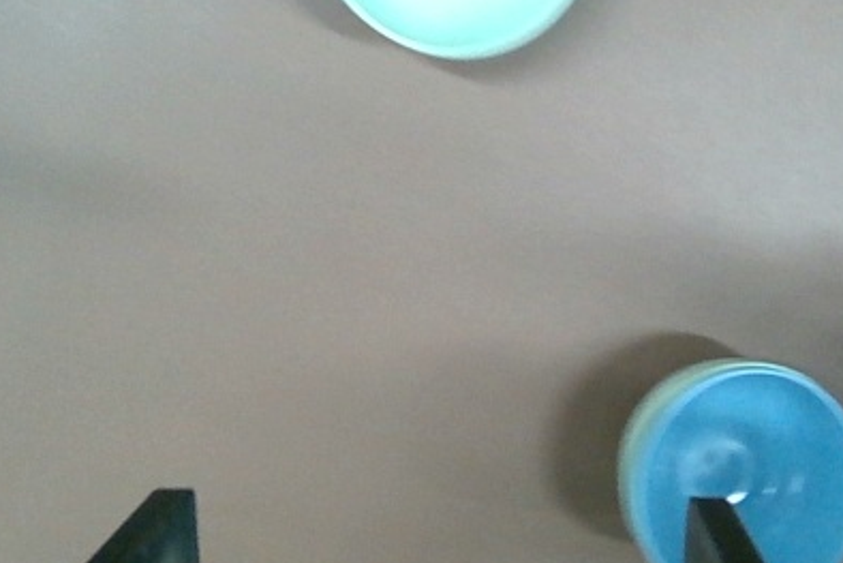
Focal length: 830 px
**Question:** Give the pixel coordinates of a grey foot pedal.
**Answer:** not in this picture

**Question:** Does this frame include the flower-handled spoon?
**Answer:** no

**Question:** In the left-right direction, how far is the green bowl located at 627,461 from the fingers (mm)?
**Answer:** 85 millimeters right

